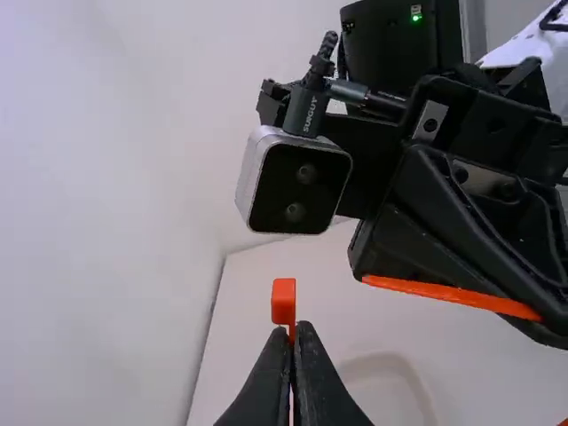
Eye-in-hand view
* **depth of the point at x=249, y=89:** 87.0 cm
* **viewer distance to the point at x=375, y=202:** 16.7 cm
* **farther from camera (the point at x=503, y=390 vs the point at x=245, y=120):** The point at x=245, y=120
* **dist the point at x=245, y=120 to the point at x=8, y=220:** 59.9 cm
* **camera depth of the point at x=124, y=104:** 76.0 cm
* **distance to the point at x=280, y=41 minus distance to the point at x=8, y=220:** 41.7 cm
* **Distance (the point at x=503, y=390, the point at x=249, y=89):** 79.5 cm
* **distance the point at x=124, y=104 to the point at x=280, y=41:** 38.8 cm
